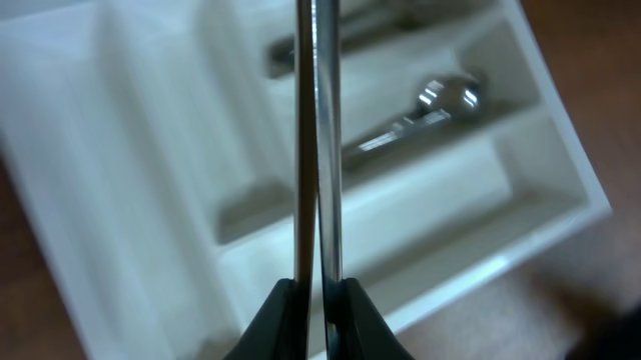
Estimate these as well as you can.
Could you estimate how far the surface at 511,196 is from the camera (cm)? 34.1 cm.
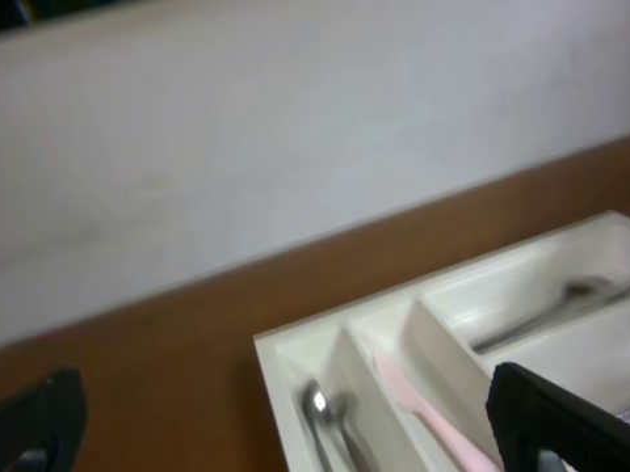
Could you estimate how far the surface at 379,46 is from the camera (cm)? 61.0 cm.
